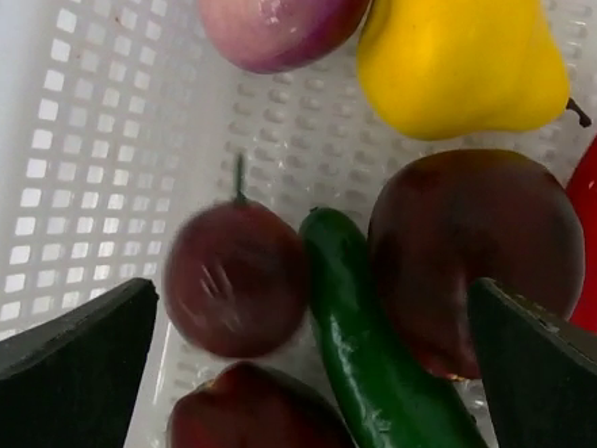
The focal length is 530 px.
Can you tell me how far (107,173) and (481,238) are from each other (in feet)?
0.48

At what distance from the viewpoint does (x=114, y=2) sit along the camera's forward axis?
0.643ft

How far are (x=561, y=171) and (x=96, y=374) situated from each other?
0.21 m

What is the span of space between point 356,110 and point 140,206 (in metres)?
0.11

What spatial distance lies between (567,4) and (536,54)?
66 millimetres

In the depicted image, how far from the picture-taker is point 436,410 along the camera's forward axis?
20.9 cm

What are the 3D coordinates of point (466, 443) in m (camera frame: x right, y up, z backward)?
(0.067, -0.088, -0.209)

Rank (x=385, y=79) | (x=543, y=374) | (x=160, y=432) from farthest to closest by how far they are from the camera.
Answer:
(x=160, y=432)
(x=385, y=79)
(x=543, y=374)

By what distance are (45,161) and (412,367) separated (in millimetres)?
157

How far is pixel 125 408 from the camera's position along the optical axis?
0.422 ft

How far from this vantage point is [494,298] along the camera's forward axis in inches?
5.01

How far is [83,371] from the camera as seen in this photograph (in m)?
0.11

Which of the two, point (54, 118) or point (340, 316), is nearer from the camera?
point (54, 118)

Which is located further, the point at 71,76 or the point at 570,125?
the point at 570,125

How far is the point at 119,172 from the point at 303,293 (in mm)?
92

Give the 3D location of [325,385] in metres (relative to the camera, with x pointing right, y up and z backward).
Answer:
(0.013, -0.073, -0.242)

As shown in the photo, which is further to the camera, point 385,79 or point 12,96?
point 385,79

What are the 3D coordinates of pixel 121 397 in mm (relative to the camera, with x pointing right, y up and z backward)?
(-41, -40, -125)

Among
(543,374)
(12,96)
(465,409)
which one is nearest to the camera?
(543,374)

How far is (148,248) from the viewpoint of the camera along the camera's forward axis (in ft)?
0.84

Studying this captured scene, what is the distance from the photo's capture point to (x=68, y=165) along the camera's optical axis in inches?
7.83

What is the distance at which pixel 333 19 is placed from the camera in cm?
19.2

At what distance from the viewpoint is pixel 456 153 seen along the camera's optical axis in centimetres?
19.0
